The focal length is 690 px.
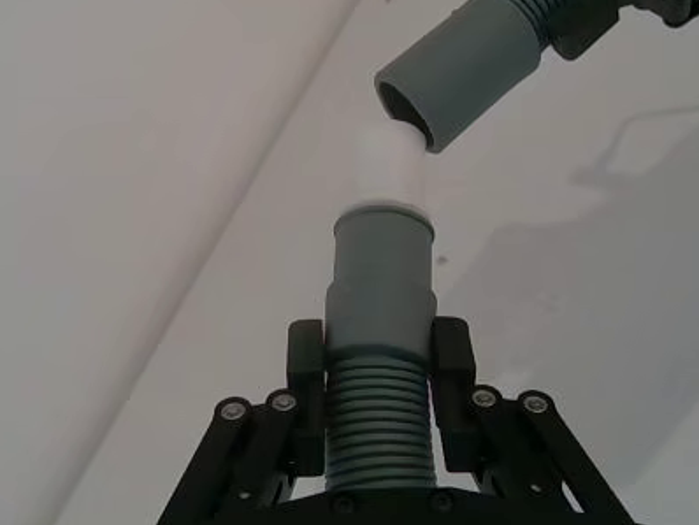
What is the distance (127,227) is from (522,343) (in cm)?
27.5

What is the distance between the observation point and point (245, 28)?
0.496m

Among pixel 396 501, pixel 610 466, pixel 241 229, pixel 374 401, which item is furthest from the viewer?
pixel 241 229

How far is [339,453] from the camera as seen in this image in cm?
14.8

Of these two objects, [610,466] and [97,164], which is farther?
[97,164]

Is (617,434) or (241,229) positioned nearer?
(617,434)

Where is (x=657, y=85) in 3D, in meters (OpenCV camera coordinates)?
(0.152, -0.088, 0.337)

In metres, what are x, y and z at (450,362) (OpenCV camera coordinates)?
(0.023, 0.022, 0.156)

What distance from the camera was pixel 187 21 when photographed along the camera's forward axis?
460mm

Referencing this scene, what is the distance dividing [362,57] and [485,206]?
0.204m

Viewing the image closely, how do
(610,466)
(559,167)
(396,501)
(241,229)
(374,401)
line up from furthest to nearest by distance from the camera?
1. (241,229)
2. (559,167)
3. (610,466)
4. (374,401)
5. (396,501)

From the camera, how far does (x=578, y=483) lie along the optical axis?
0.124 m

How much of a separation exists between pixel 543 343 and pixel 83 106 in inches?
11.88

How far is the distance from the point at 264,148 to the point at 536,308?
0.947 ft

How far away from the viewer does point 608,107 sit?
0.346 meters

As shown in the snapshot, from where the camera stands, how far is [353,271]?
6.60 inches

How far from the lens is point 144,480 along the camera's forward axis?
388mm

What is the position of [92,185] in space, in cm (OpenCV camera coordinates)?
(-16.0, -4.8, 43.0)

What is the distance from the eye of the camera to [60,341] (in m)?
0.427

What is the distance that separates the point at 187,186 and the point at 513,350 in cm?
27.7

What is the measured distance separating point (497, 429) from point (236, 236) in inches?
13.89

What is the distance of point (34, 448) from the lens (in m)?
0.432

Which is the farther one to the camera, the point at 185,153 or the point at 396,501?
the point at 185,153
